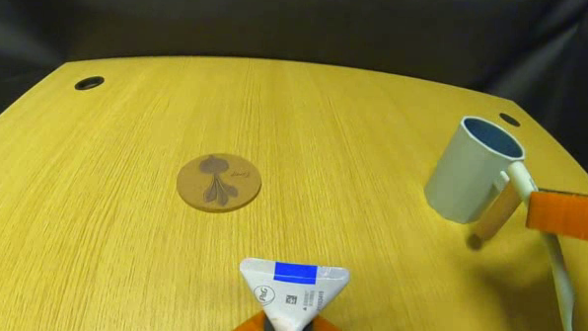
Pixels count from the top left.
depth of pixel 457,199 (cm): 26.6
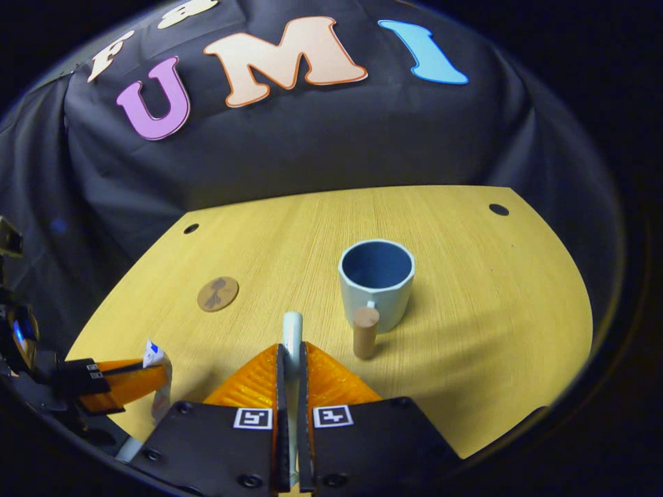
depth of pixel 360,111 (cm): 44.7
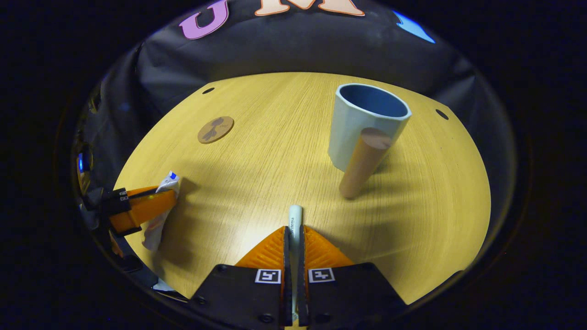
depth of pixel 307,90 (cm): 33.8
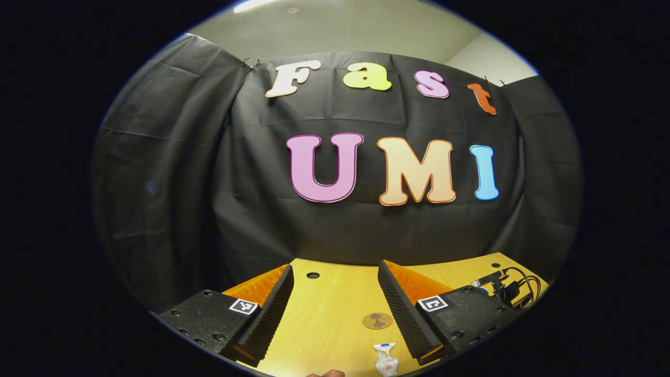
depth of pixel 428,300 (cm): 6.5
